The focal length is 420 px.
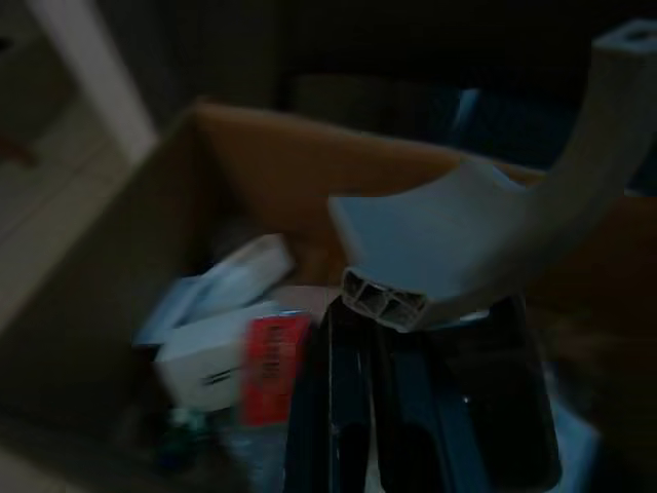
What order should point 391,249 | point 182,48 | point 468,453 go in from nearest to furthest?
point 468,453
point 391,249
point 182,48

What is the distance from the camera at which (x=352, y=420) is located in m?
0.066

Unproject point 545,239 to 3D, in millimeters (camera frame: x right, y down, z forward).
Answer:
(35, 0, 68)

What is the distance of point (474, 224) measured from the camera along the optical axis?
0.087 metres

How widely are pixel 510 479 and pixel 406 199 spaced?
7.2 cm

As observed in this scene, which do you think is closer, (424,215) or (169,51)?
(424,215)

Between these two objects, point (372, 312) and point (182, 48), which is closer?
point (372, 312)

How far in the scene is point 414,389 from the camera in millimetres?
69

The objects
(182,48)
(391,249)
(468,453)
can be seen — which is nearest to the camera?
(468,453)

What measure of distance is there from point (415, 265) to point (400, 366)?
19 millimetres

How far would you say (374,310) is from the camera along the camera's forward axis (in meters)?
0.078

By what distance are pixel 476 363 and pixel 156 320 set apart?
0.332 metres

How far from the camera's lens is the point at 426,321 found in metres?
0.075

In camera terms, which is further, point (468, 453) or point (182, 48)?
point (182, 48)

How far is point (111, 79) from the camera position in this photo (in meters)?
0.794

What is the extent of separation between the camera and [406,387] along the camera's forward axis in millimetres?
69

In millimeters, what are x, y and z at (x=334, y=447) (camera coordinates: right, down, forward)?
(1, 32, 65)

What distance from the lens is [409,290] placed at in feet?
0.243

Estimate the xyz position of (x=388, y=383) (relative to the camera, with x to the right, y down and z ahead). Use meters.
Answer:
(0.010, 0.024, 0.071)

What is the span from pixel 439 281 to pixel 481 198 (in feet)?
0.097

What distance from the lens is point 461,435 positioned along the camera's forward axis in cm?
6.5
